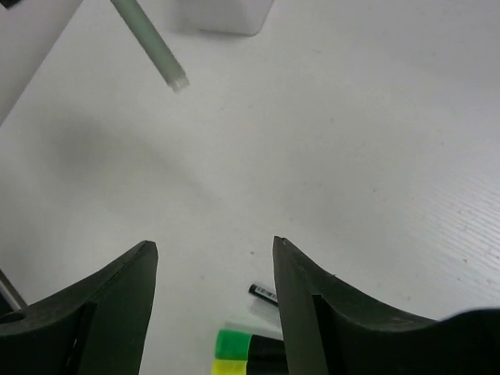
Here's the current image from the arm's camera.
How much farther forward along the gripper's pointing direction is the green cap seen at x=232, y=343 than the fingertips (metres)? Digits only. 0.027
Sideways move to line up with the green cap seen at x=232, y=343, please. Use metres. right: 0.010
